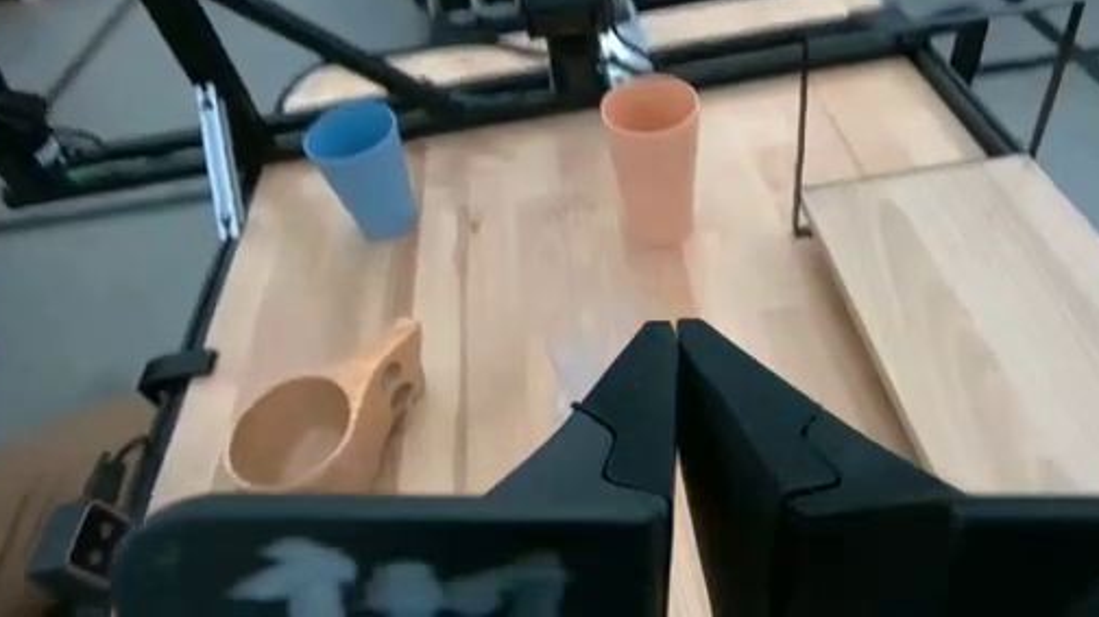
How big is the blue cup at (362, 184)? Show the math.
True size ≈ 12.4 cm
Endpoints: (342, 105), (376, 238)
Size in the image = √((376 − 342)² + (238 − 105)²) = 137 px
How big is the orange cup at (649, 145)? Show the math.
True size ≈ 14.4 cm
Endpoints: (649, 75), (649, 245)
Size in the image = 245 − 75 = 170 px
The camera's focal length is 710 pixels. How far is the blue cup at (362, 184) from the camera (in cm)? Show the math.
Distance from the camera = focal length × true size ÷ size in the image = 710 × 12.4 ÷ 137 = 64.3 cm
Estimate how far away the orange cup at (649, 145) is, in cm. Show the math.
Distance from the camera = focal length × true size ÷ size in the image = 710 × 14.4 ÷ 170 = 60.1 cm
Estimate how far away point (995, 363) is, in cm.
44.6
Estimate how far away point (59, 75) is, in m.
2.829
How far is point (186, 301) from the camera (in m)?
1.832
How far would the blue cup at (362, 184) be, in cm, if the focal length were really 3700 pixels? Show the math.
Distance from the camera = focal length × true size ÷ size in the image = 3700 × 12.4 ÷ 137 = 334.9 cm
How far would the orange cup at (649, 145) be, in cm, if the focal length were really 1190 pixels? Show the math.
Distance from the camera = focal length × true size ÷ size in the image = 1190 × 14.4 ÷ 170 = 100.8 cm
